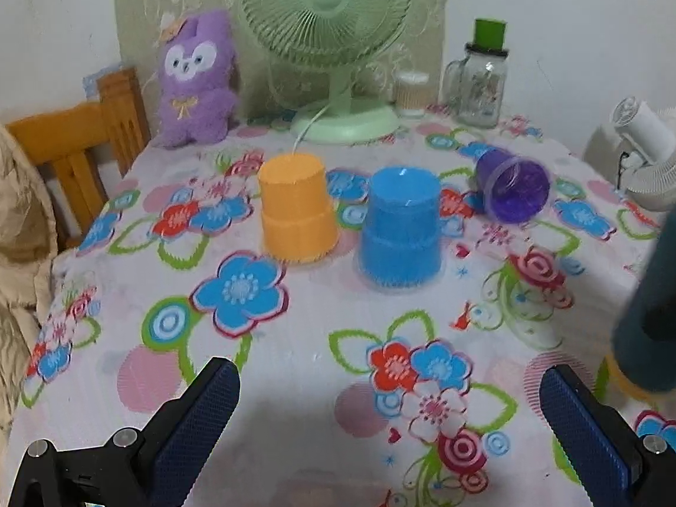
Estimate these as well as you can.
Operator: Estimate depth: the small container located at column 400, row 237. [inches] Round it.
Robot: Depth: 10 in.
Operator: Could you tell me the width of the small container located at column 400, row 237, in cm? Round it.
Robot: Maybe 6 cm.
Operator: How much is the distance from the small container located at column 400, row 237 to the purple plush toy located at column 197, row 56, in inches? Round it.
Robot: It comes to 18 in.
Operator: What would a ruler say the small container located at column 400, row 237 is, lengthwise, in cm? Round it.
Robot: around 9 cm
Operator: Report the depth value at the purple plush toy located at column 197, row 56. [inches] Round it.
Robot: Estimated at 17 in.
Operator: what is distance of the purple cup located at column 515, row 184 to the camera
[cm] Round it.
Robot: Depth: 36 cm.
